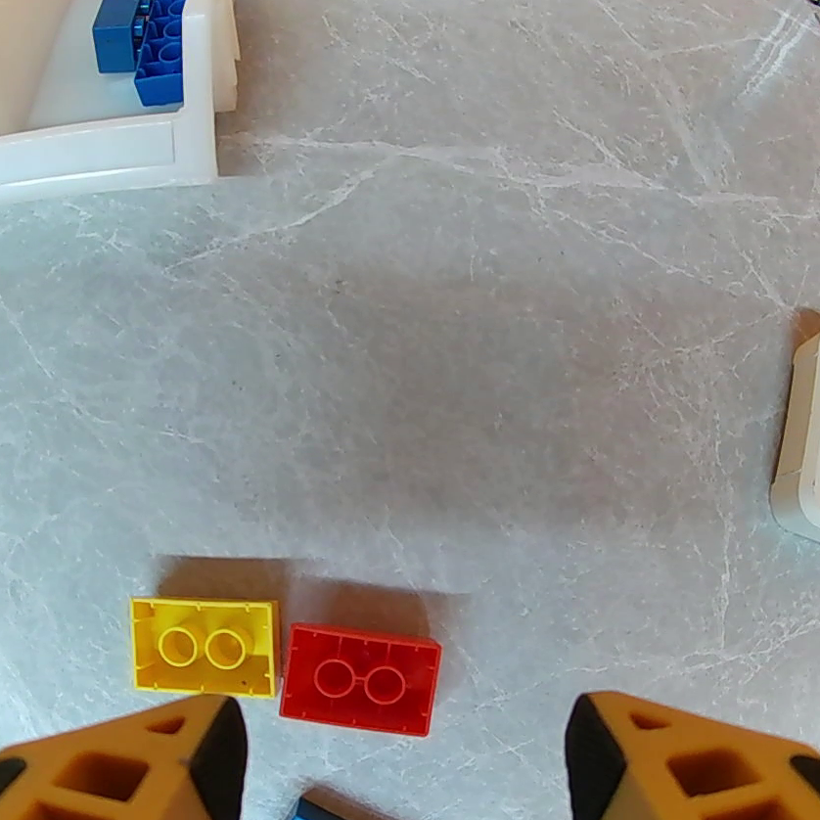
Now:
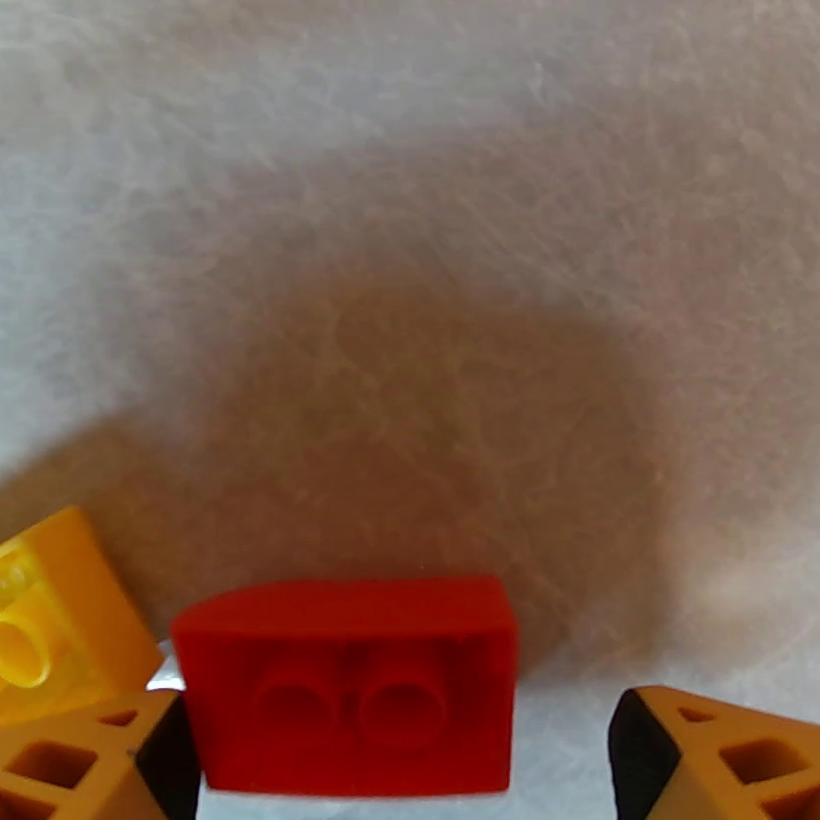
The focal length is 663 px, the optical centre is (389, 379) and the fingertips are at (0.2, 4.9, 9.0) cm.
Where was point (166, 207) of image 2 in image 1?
[320, 447]
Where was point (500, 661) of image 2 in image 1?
[431, 664]
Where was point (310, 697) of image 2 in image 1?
[344, 671]
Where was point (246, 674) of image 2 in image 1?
[325, 655]
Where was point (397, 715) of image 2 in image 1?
[387, 684]
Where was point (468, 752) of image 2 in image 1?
[415, 710]
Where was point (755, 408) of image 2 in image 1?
[580, 586]
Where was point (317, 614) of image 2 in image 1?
[360, 636]
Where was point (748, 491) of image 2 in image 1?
[573, 626]
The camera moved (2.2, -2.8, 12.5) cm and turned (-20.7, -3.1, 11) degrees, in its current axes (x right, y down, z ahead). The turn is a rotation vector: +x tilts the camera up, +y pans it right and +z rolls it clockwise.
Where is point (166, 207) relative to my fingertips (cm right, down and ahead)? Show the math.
Match in image 1: (320, 447)
Lens distortion: too large to triangulate
Estimated depth: about 10.1 cm
Right of the camera: about -3.7 cm
Down from the camera: about -2.8 cm
From the fingertips = (right, down, depth) - fingertips = (-3.7, -2.8, 10.1) - (0.2, 4.9, 9.0) = (-3.9, -7.7, 1.1) cm
Between the fingers? no
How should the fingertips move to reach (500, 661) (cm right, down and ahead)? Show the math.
Match in image 1: (431, 664)
Lens distortion: small
With the camera's turn undone = (431, 664) rotated by (20.7, 3.1, -11) degrees = (490, 396)
Shift in y = 396 - 661 = -265 px
Pixels from centre = 396 - 379 = 17 px
Depth = (focal length * move down - pixels from centre * move ahead) / shift = (663 * (-2.8) - 17 * 12.5) / (-265) = (-1856.4 - 212.5) / (-265) = -2068.9 / (-265) = 7.8 cm
Right of the camera: about 1.4 cm
Down from the camera: about 3.6 cm
From the fingertips = (right, down, depth) - fingertips = (1.4, 3.6, 7.8) - (0.2, 4.9, 9.0) = (1.2, -1.3, -1.2) cm
Between the fingers? maybe
